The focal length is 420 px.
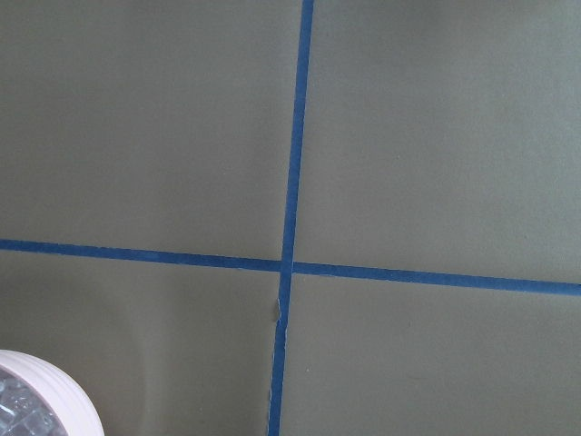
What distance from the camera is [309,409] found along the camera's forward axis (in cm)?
36.0

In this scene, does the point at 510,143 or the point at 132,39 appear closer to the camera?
the point at 510,143

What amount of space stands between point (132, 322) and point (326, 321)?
0.564ft

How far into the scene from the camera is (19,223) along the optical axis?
387 mm

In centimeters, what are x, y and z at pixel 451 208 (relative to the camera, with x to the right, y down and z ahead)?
(13.9, -0.7, 36.5)

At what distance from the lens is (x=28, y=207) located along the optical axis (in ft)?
1.272

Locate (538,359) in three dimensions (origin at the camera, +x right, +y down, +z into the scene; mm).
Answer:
(208, 120, 352)

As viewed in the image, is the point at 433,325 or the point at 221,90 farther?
the point at 221,90

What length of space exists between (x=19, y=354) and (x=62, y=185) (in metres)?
0.151

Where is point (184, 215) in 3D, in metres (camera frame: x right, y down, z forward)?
(-0.096, -0.001, 0.378)

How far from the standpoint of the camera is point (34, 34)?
0.399 meters

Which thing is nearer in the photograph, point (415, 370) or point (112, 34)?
point (415, 370)

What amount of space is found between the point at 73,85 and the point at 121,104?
51mm

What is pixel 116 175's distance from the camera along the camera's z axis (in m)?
0.385

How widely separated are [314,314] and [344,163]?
135 mm

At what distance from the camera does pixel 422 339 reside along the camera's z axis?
359 mm

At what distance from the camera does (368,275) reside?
0.365 meters

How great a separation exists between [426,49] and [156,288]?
32.2 cm

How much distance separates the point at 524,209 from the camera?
36.1 cm

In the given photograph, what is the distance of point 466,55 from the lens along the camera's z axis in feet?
1.223

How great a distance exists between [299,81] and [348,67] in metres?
0.046
